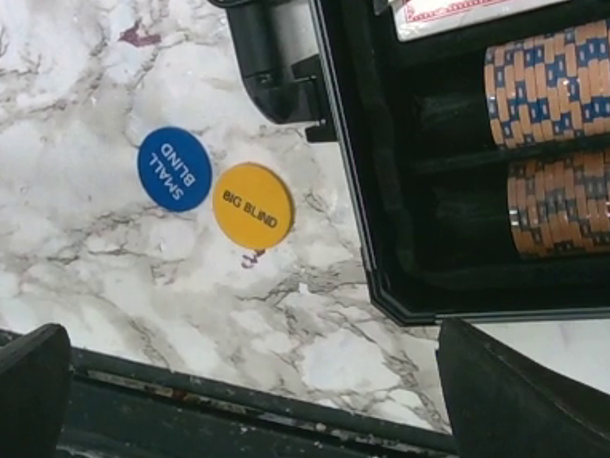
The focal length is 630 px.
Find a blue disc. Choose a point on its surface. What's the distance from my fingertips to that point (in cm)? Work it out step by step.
Where the fingertips would meet: at (253, 334), depth ≈ 14.9 cm
Blue disc: at (174, 171), depth ≈ 35.3 cm
Forward = object depth - fingertip depth = 35.3 - 14.9 = 20.4 cm
Right of the fingertips ≈ -5.2 cm
Down from the fingertips ≈ -6.5 cm
Distance = √(forward² + right² + down²) = √(20.4² + (-5.2)² + (-6.5)²) = 22.0 cm
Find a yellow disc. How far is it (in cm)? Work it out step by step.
Position in the image: (253, 206)
Edges: (222, 176), (283, 237)
Apparent size = √((283 - 222)² + (237 - 176)²) = 86 px
True size ≈ 4.7 cm
Distance from the camera = focal length · true size / apparent size = 630 · 4.7 / 86 = 34.4 cm
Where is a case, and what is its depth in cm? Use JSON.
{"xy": [377, 88], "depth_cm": 25.1}
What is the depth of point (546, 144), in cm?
23.7
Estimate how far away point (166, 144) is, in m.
0.350
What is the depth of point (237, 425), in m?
0.405
